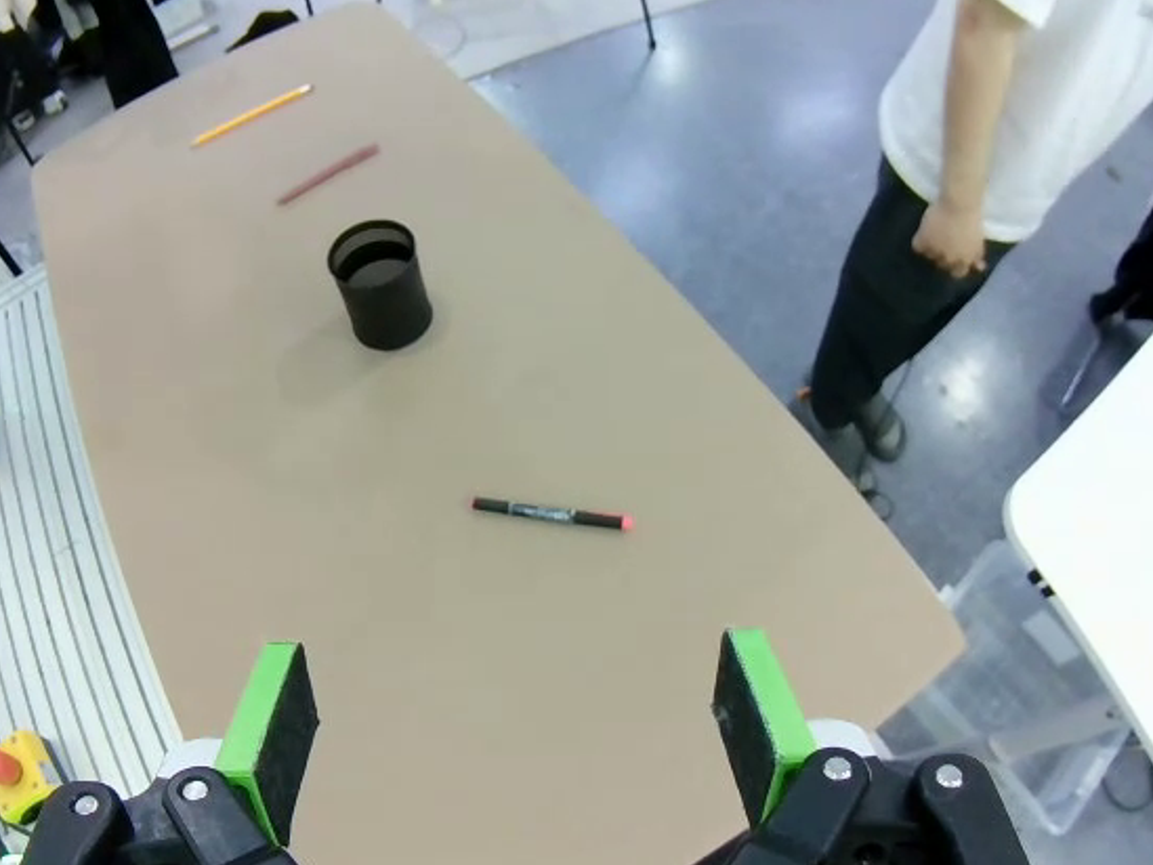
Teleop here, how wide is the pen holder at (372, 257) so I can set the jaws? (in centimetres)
About 7.4 centimetres
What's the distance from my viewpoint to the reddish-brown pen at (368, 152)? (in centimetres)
About 88.1 centimetres
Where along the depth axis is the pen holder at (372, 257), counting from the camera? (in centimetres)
About 70.6 centimetres
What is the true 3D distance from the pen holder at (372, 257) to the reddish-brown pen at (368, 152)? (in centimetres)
About 25.3 centimetres
